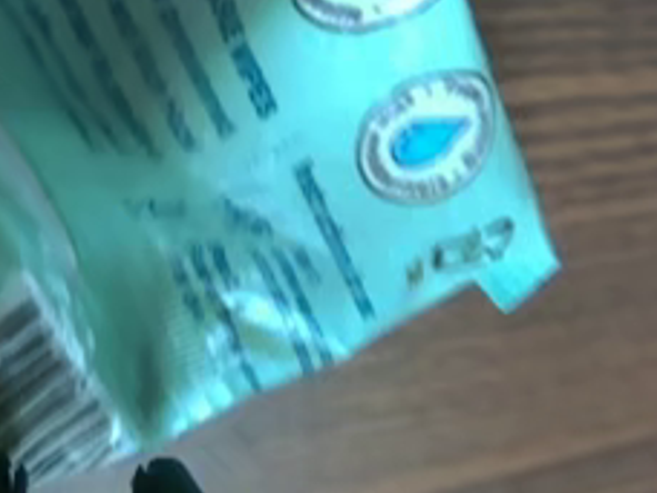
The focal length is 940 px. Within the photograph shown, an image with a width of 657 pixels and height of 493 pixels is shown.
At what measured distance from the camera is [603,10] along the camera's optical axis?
0.11 meters

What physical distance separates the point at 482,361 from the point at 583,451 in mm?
35

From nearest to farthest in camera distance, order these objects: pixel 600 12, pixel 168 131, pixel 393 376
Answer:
pixel 168 131, pixel 600 12, pixel 393 376

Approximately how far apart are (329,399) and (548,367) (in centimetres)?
3.4

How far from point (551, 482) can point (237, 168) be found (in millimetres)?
108

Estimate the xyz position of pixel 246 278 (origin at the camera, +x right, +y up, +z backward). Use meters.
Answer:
(-0.008, -0.003, -0.095)

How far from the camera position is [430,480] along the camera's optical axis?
0.531 ft

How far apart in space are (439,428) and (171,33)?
9.3 centimetres

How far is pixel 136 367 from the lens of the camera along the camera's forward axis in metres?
0.10

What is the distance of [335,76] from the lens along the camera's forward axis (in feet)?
0.28

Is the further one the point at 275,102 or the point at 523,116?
the point at 523,116

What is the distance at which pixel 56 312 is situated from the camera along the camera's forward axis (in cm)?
8.8

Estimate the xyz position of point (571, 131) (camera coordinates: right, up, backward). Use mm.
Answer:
(28, 14, -120)

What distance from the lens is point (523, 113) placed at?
116 millimetres

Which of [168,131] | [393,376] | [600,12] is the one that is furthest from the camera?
[393,376]

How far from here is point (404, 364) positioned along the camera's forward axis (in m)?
0.14

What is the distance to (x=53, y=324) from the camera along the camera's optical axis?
0.09m

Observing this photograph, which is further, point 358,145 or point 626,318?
point 626,318

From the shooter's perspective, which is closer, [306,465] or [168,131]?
[168,131]

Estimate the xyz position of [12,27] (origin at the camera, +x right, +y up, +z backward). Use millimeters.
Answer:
(-26, 18, -73)

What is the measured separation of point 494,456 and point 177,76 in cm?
10.3

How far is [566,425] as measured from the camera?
162 mm

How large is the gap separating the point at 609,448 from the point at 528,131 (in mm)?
73
